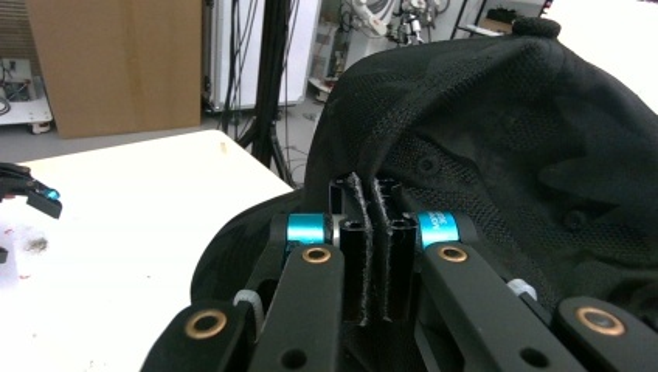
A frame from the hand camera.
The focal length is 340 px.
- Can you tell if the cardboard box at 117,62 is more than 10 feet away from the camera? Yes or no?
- no
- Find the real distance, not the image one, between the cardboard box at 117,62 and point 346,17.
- about 6.4 feet
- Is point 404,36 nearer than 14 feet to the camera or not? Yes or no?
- yes
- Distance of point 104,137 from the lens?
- about 6.1 feet
